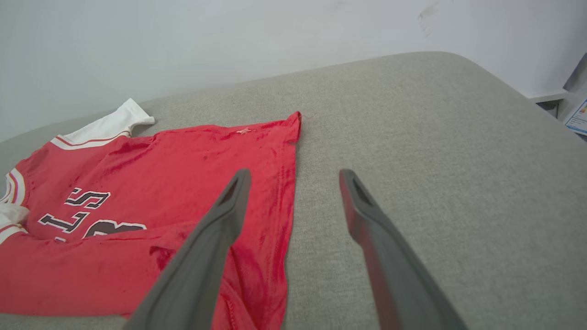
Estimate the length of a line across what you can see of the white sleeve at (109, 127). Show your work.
Physical span ≈ 12.9 cm
Edge pixels: (67, 149), (143, 110)
Span in the image = √((143 − 67)² + (149 − 110)²) = 85 px
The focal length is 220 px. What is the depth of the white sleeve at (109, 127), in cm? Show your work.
Distance from the camera = focal length × physical span ÷ span in the image = 220 × 12.9 ÷ 85 = 33.4 cm
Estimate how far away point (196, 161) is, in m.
0.273
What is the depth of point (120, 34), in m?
0.516
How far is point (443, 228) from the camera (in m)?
0.180
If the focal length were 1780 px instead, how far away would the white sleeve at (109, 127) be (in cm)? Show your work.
Distance from the camera = focal length × physical span ÷ span in the image = 1780 × 12.9 ÷ 85 = 270.1 cm
